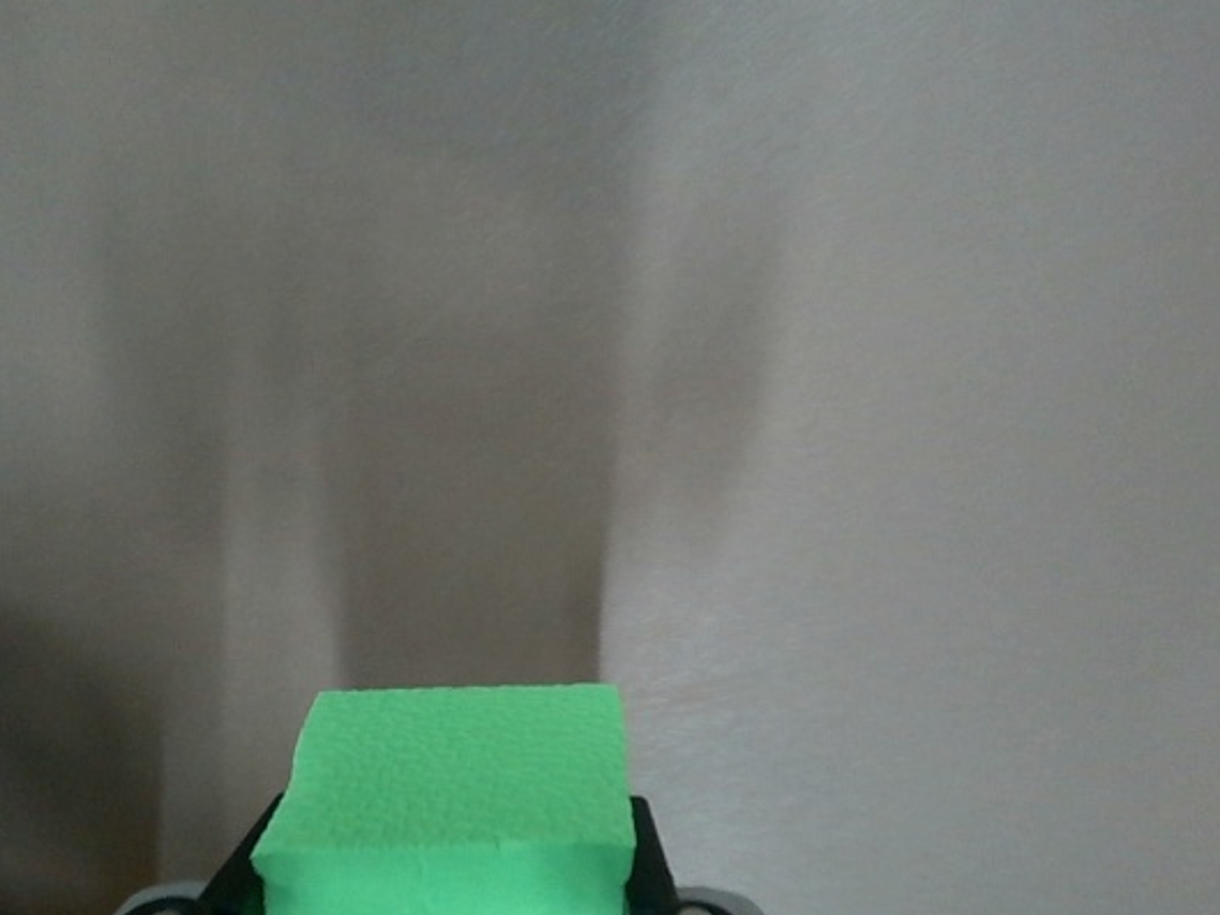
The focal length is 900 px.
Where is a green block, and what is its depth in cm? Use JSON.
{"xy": [448, 847], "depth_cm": 12.5}
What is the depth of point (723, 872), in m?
0.224
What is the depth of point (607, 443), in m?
0.201
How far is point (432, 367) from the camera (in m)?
0.200
